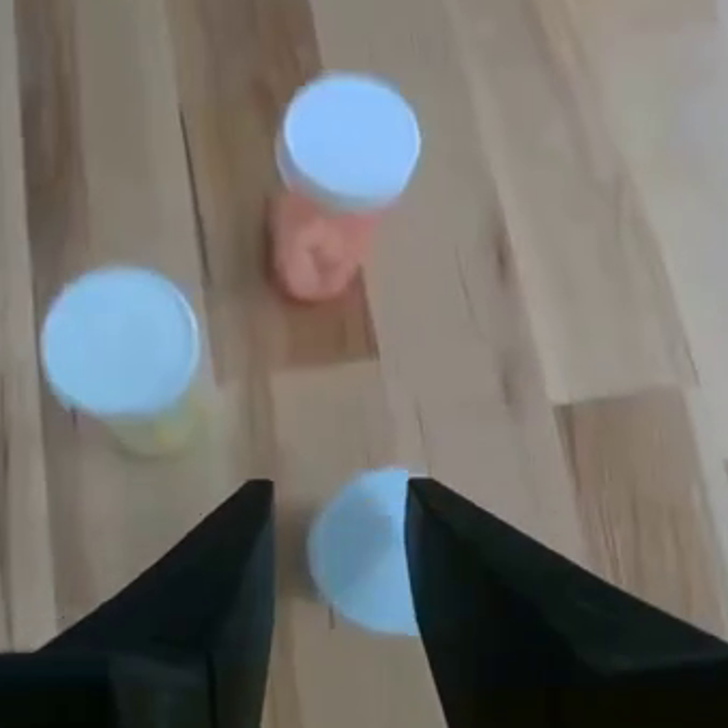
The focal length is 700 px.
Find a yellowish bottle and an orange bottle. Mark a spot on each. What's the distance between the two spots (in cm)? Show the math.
Yellowish bottle: pixel (121, 353), depth ~ 11.4 cm
Orange bottle: pixel (340, 183), depth ~ 12.6 cm
Gap in the image plane ~ 4.8 cm
Depth gap = 12.6 - 11.4 = 1.2 cm
Straight-line distance = sqrt(gap in the image plane**2 + depth gap**2) = sqrt(4.8**2 + 1.2**2) = 4.9 cm
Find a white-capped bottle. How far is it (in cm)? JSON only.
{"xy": [361, 550], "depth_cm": 10.9}
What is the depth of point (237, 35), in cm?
20.2
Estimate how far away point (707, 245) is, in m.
0.198
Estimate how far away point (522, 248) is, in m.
0.193
